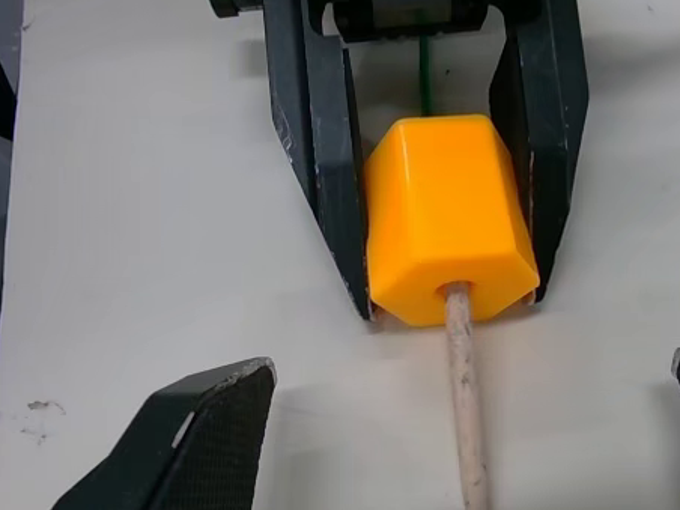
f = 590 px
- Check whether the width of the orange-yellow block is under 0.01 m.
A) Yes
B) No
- B
